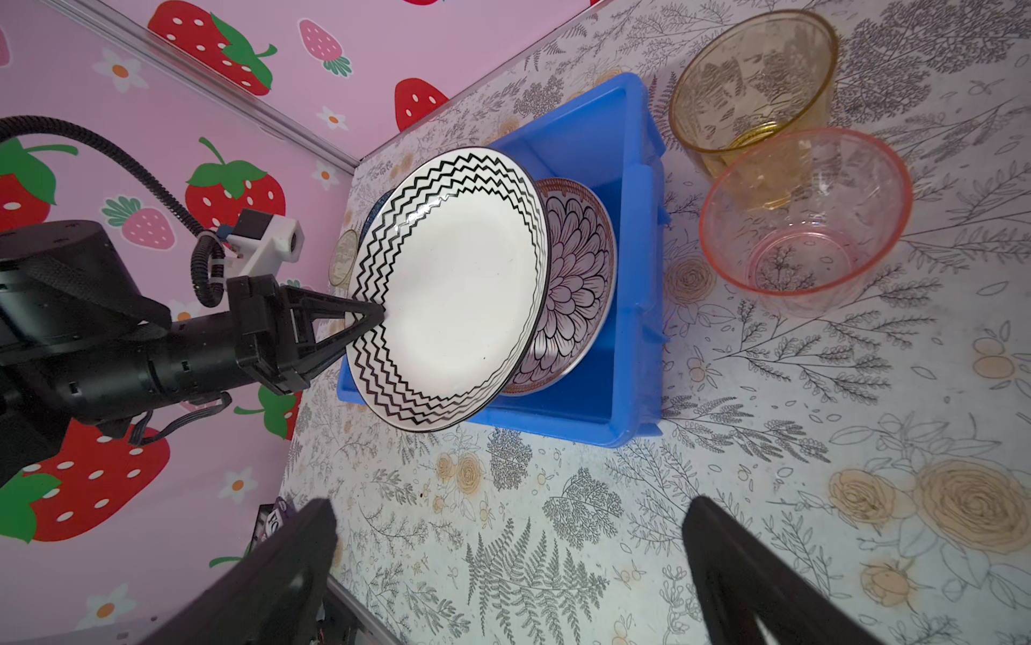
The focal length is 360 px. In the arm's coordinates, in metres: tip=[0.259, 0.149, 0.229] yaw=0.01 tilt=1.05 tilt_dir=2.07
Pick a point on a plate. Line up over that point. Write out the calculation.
Plate: at (452, 265)
Where the gripper would land: (707, 491)
Error right in the image ≈ -0.142 m
Error up in the image ≈ 0.170 m
Image right, in the arm's axes = (cos(yaw), sin(yaw)) = (cos(0.01), sin(0.01)) = (1.000, 0.010)
Image up, in the arm's axes = (-sin(yaw), cos(yaw)) = (-0.010, 1.000)
Move = error right × image right + error up × image up = -0.142 × (1.000, 0.010) + 0.170 × (-0.010, 1.000) = (-0.144, 0.169) m
Goal = tip + move = (0.259, 0.149) + (-0.144, 0.169) = (0.115, 0.318) m
Length of the move = √((-0.144)² + 0.169²) = 0.222 m
Lined up already (within 0.02 m)? 0.222 ≥ 0.02, so no
